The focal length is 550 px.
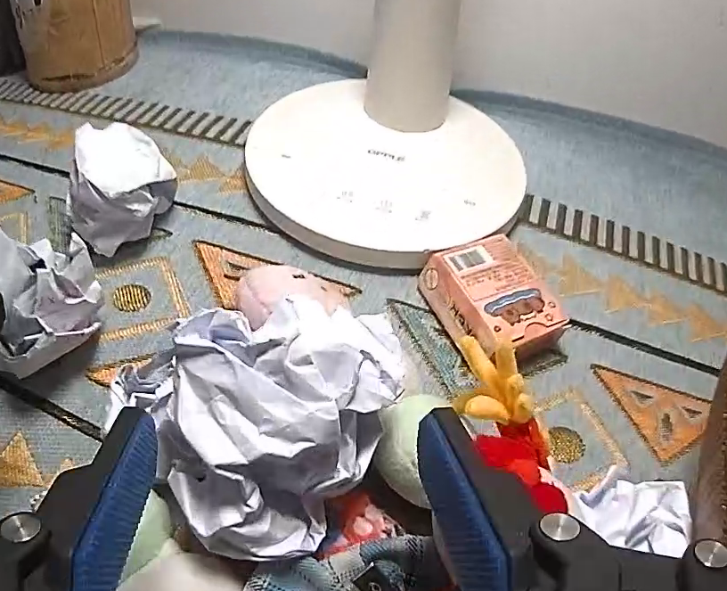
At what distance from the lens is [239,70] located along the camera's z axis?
0.38 meters

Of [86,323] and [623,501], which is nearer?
[623,501]

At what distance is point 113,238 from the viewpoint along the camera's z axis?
237 millimetres

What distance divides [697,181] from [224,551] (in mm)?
361

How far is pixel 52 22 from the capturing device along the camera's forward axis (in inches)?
12.03

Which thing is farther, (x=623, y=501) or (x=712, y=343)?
(x=712, y=343)

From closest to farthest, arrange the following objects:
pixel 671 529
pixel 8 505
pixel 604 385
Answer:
1. pixel 671 529
2. pixel 8 505
3. pixel 604 385

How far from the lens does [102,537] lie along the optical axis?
0.250ft

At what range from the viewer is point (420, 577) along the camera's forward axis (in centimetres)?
14.2

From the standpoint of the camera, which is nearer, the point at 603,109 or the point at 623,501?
the point at 623,501

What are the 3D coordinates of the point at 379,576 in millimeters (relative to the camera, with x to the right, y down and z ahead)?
(7, 79, 142)

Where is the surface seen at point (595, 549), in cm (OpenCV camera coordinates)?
(3.7, 3.9, 7.4)

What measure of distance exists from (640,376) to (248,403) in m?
0.19

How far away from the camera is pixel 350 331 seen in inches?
5.59

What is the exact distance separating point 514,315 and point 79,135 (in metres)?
0.21

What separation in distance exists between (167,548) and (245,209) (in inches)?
7.17

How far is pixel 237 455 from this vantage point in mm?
126

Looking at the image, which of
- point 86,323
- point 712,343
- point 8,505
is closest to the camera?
point 8,505

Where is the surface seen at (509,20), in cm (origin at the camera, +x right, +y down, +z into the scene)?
(9.9, -17.4, 31.4)

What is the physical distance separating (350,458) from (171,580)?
0.211ft

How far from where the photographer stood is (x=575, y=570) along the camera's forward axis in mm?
70

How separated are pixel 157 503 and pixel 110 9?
1.122 feet

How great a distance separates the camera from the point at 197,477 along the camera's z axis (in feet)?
0.44
